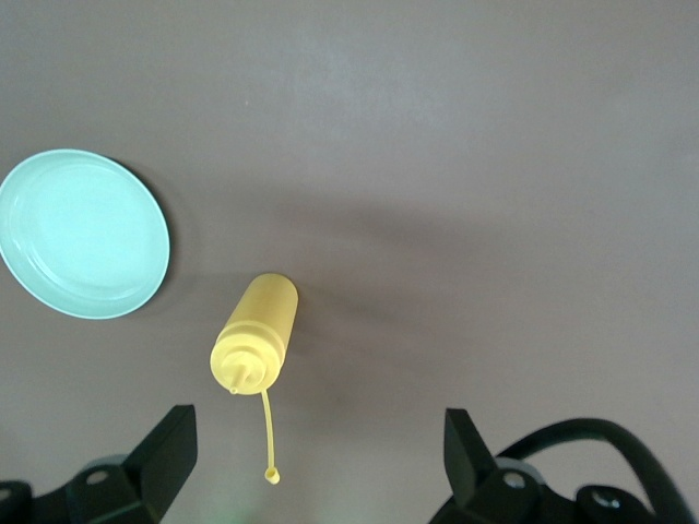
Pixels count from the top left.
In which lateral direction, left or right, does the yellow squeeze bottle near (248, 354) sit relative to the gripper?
left
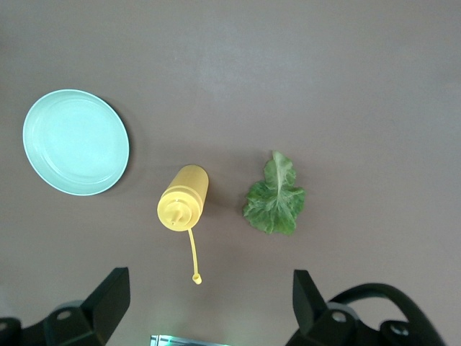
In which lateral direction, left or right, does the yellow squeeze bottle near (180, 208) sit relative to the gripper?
left
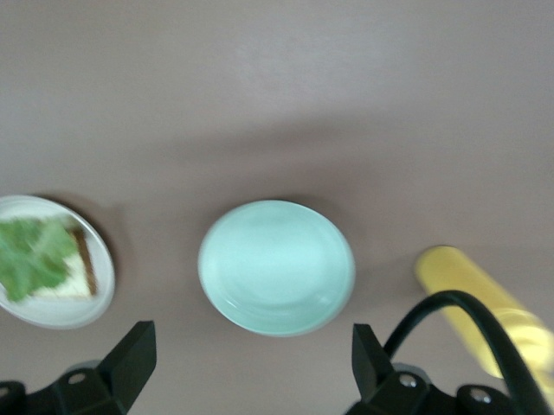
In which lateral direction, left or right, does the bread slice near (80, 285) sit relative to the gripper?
left
